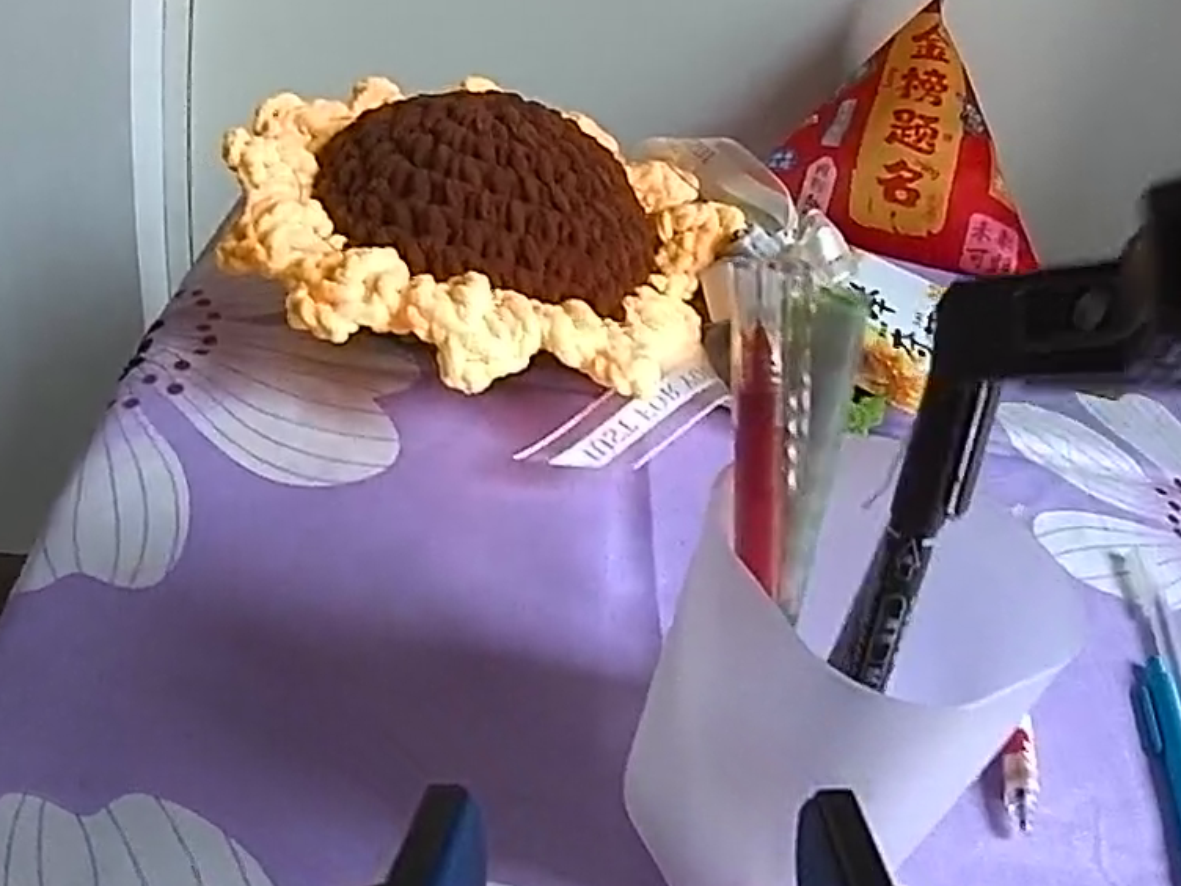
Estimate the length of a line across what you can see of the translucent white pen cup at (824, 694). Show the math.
True size ~ 6.5 cm
Opposite edges: (683, 588), (958, 794)
Apparent size = sqrt((958 - 683)**2 + (794 - 588)**2) = 344 px
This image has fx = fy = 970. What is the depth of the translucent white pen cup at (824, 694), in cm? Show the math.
Distance from the camera = focal length * true size / apparent size = 970 * 6.5 / 344 = 18.3 cm
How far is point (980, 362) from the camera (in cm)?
14.6
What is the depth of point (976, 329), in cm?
14.6
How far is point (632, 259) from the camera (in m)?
0.34
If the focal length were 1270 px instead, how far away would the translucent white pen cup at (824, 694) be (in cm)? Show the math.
Distance from the camera = focal length * true size / apparent size = 1270 * 6.5 / 344 = 24.0 cm
